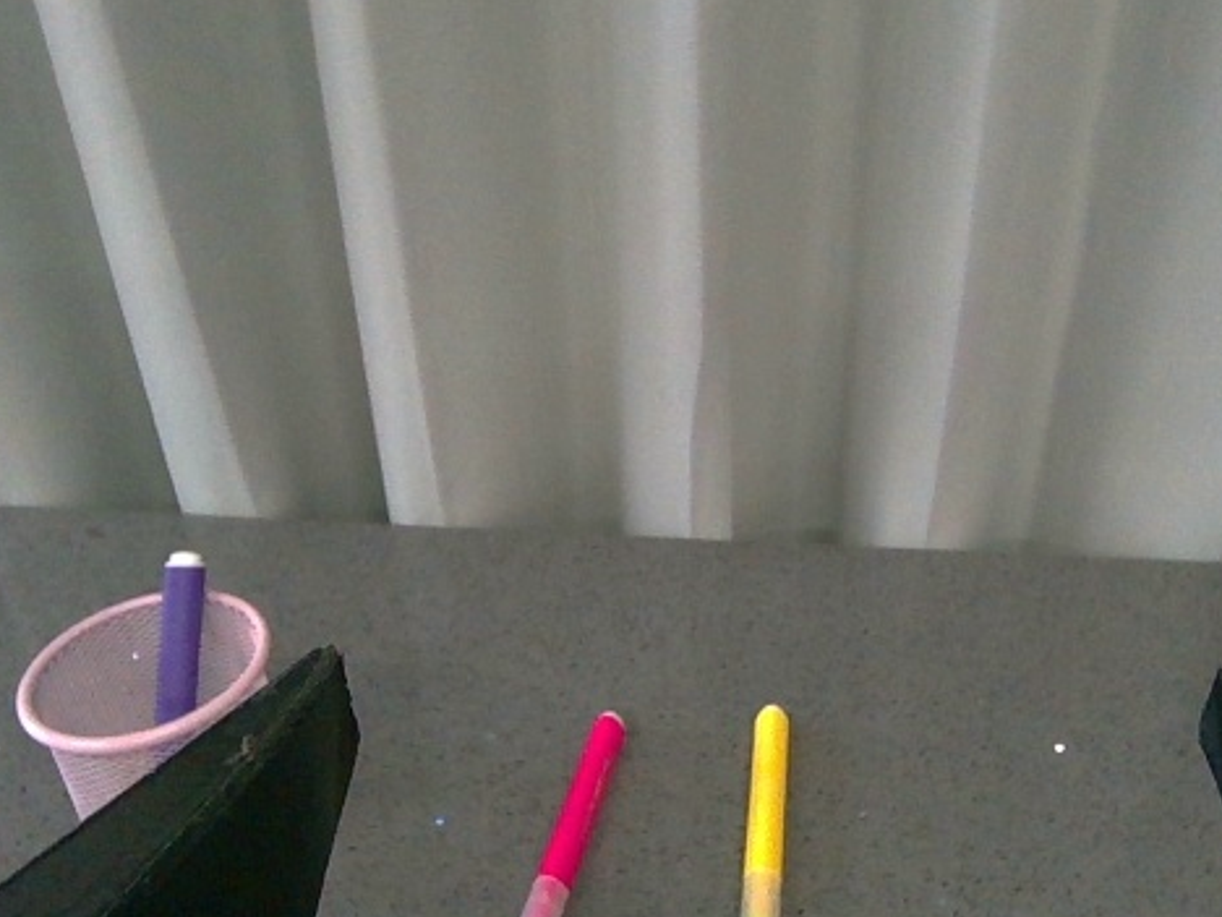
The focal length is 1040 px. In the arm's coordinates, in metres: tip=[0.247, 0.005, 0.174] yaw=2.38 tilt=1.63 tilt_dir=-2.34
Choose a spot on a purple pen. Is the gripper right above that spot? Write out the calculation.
Purple pen: at (186, 570)
Spot straight below the gripper: below the picture
Offset right in the picture ≈ -0.194 m
Offset up in the picture ≈ 0.242 m
Picture right, in the arm's axes = (cos(yaw), sin(yaw)) = (cos(2.38), sin(2.38)) = (-0.724, 0.690)
Picture up, in the arm's axes = (-sin(yaw), cos(yaw)) = (-0.690, -0.724)
Move = offset right × picture right + offset up × picture up = -0.194 × (-0.724, 0.690) + 0.242 × (-0.690, -0.724) = (-0.027, -0.309) m
New position = tip + move = (0.247, 0.005) + (-0.027, -0.309) = (0.220, -0.304) m
Length of the move = √((-0.027)² + (-0.309)²) = 0.310 m
Lined up (within 0.02 m)? 0.310 ≥ 0.02, so no
